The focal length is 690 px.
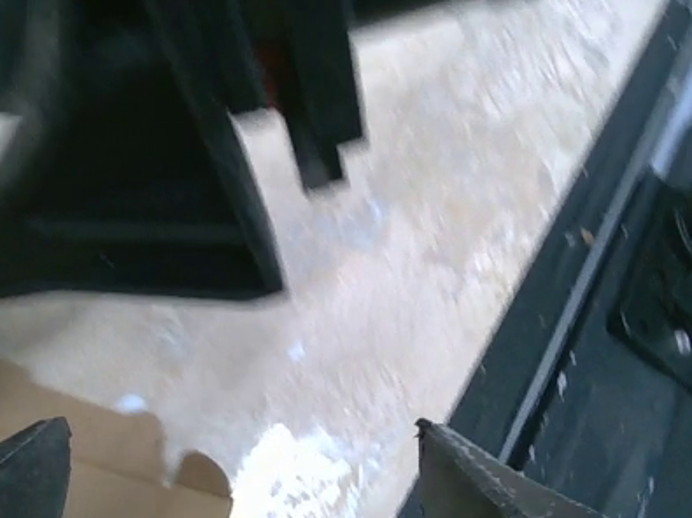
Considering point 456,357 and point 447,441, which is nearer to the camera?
point 447,441

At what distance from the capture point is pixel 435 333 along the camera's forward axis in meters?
0.313

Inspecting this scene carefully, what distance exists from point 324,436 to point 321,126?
16.5 cm

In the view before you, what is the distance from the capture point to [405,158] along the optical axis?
34.9 cm

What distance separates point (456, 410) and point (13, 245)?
0.215 meters

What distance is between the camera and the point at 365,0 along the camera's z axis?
0.124 meters

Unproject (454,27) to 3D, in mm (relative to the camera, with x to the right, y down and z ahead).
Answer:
(61, -131, 410)

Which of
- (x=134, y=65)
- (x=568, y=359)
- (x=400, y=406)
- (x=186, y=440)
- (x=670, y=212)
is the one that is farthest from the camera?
(x=670, y=212)

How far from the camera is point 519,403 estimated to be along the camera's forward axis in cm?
31.9

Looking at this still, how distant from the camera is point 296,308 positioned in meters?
0.283

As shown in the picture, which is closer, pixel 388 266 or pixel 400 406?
pixel 400 406

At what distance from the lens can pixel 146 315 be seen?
0.250 meters

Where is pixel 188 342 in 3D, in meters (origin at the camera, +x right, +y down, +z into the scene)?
(-0.060, 0.032, 0.254)

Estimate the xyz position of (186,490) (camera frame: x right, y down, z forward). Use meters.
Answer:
(-0.056, 0.082, 0.230)

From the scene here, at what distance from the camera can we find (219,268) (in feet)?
0.470

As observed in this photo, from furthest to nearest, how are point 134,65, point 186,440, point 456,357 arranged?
point 456,357, point 186,440, point 134,65

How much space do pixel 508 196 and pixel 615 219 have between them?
0.264 ft

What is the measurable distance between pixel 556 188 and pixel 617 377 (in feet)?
0.360

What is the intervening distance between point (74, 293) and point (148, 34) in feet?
0.233

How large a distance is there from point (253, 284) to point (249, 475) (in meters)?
0.126

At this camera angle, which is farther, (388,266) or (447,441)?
(388,266)

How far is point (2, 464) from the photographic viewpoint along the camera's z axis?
0.345 ft

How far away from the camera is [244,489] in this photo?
24.1cm
